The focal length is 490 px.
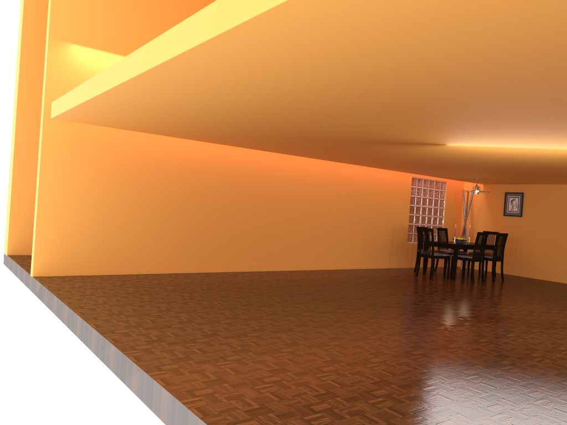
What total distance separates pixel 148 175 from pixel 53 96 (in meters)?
1.39

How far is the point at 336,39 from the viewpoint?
85.4 inches

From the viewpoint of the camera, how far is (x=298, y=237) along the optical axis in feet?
25.1

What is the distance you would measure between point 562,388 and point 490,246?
18.6ft

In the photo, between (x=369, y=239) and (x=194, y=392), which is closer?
(x=194, y=392)

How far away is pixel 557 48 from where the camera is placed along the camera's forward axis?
2095 millimetres

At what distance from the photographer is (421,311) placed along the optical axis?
16.5 ft

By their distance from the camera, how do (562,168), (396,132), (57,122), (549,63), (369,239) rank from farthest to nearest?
(369,239) > (562,168) > (57,122) > (396,132) > (549,63)

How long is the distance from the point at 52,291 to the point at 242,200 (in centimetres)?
296

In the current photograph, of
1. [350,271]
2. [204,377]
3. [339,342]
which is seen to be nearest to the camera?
[204,377]

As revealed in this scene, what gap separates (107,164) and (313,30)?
4.41 meters

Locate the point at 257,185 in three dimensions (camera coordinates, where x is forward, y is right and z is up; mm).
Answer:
(7159, -375, 400)

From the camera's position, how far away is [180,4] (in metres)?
6.32

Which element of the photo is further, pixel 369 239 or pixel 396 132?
pixel 369 239

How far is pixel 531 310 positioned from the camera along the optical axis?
5.56 m

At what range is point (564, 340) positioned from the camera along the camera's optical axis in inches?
164

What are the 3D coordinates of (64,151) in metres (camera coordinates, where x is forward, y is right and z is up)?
(5.59, -2.49, 0.70)

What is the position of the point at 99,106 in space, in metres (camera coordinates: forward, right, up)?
(4.21, -1.58, 0.91)

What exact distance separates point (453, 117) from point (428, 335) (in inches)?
69.1

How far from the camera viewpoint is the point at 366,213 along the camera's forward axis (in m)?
8.52

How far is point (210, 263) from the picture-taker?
676 centimetres

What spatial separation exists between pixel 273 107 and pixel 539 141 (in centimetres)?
247
